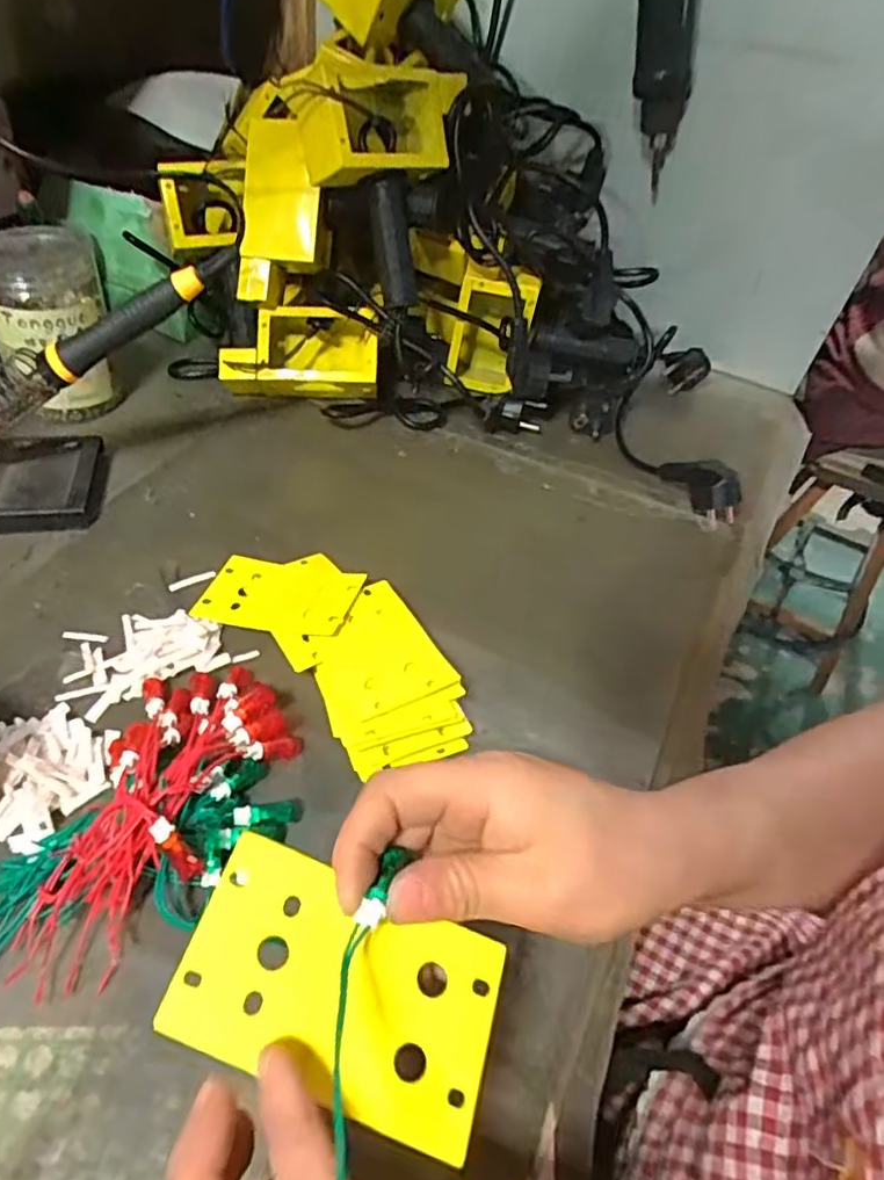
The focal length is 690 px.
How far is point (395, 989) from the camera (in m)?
0.211
